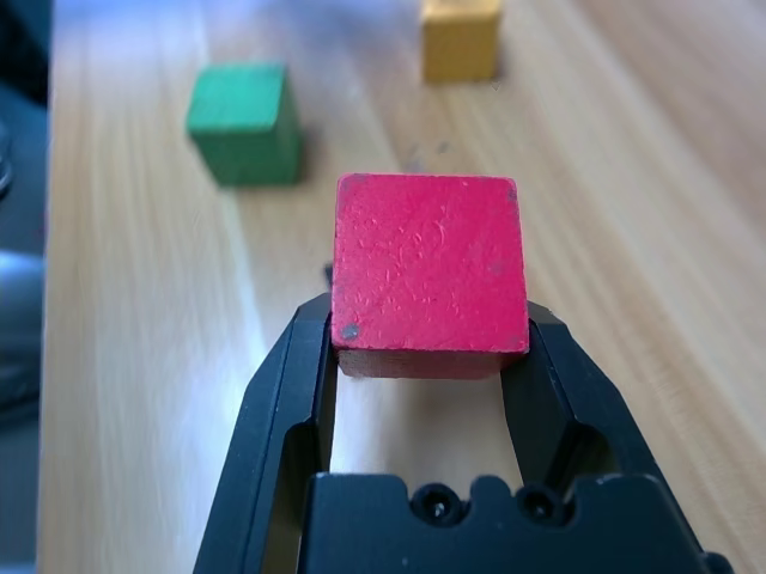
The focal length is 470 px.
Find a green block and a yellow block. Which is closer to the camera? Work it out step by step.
Green block: at (243, 128), depth ≈ 20.7 cm
Yellow block: at (461, 29), depth ≈ 24.2 cm
Compare the depths: 20.7 < 24.2
Closer to the camera: green block
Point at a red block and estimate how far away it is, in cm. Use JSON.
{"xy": [429, 289], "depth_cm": 10.1}
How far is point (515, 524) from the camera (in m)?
0.057
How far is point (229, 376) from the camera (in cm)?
19.3
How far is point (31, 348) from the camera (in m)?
0.390
